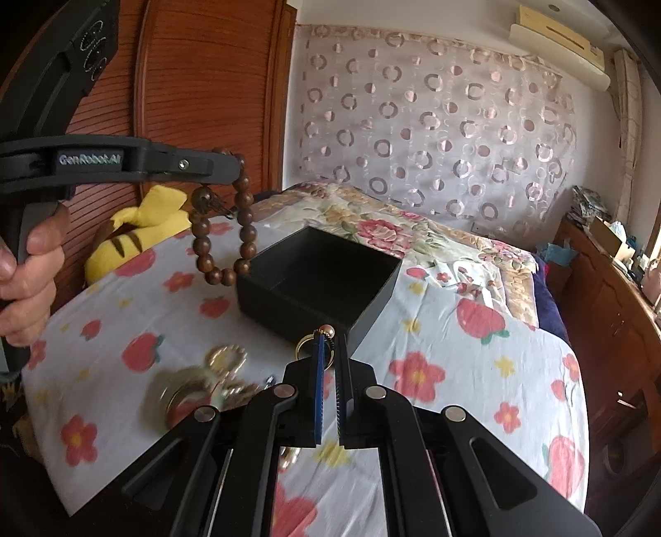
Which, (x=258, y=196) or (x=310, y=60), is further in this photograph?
(x=310, y=60)

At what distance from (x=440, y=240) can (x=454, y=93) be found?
1237 millimetres

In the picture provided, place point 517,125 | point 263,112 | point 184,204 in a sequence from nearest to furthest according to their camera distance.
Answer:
1. point 184,204
2. point 263,112
3. point 517,125

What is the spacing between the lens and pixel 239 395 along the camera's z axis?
178 mm

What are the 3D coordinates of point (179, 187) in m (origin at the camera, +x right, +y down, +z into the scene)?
(-0.567, -0.345, 0.794)

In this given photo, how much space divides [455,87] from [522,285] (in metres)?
1.471

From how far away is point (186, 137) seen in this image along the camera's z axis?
28.62 inches

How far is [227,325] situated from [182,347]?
0.054m

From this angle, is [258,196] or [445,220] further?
[445,220]

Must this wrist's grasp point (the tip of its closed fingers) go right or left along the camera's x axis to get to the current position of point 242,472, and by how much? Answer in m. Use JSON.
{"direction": "left", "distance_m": 0.021}

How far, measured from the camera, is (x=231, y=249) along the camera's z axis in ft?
1.193

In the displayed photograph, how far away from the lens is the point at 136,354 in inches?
7.65

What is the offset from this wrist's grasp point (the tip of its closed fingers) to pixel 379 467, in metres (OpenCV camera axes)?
(0.035, 0.101, 0.017)

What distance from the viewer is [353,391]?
0.263 feet

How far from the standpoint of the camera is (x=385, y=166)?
1.848m

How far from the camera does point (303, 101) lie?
1.785m

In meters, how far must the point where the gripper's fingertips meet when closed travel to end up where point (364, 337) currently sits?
0.122

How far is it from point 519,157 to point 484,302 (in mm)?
1579

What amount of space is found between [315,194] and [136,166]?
123.3 cm

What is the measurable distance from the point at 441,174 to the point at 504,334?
1788 mm

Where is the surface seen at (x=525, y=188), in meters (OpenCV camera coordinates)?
(1.466, -0.672, 1.394)

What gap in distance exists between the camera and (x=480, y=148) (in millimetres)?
1444

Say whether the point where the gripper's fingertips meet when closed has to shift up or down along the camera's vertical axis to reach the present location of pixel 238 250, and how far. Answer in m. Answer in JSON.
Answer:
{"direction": "up", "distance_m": 0.079}

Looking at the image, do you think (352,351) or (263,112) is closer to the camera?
(352,351)

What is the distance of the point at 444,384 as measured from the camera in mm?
208

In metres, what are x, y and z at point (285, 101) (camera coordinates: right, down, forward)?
(-0.381, -1.527, 1.786)

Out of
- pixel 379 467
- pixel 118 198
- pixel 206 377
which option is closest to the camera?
pixel 379 467
